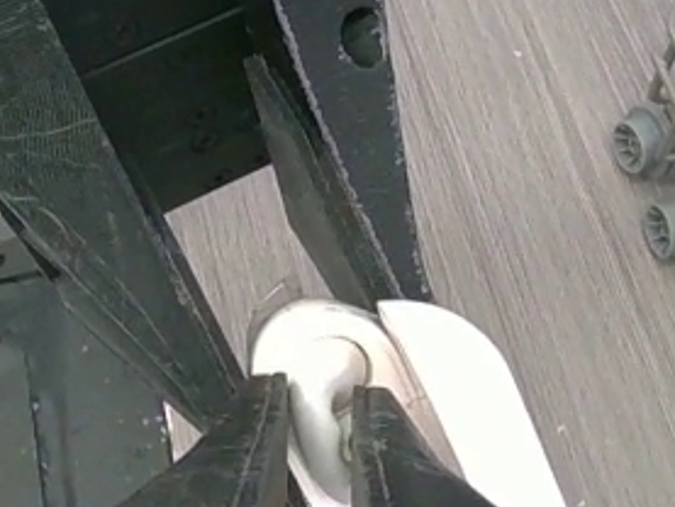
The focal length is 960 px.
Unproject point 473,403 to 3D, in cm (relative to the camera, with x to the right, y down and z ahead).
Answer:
(2.1, 2.3, 14.5)

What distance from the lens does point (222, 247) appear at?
0.471 metres

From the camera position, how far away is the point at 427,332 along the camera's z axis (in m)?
0.146

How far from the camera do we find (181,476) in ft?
0.330

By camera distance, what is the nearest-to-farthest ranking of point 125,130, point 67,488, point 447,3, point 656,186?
point 125,130, point 67,488, point 656,186, point 447,3

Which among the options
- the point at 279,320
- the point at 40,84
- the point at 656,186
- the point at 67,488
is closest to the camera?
the point at 40,84

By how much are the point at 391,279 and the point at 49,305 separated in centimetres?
33.7

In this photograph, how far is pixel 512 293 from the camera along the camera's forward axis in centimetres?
45.5

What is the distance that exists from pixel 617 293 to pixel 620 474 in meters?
0.086

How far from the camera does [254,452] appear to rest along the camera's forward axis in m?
0.110

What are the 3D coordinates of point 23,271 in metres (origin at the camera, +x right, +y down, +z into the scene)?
(-0.153, 0.009, 0.462)

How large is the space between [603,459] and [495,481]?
29.5 centimetres

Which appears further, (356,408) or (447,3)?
(447,3)

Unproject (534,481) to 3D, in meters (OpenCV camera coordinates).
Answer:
(0.031, 0.036, 0.149)

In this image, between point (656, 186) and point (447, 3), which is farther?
point (447, 3)

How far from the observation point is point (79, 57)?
158 mm

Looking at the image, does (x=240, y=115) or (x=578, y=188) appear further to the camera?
(x=578, y=188)

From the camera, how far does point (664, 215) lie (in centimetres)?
44.3

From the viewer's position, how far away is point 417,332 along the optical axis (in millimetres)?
146

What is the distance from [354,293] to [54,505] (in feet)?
0.993

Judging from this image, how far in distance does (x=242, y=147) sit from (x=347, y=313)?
6.1cm

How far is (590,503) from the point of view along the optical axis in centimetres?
41.2

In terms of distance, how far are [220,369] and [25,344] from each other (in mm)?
326
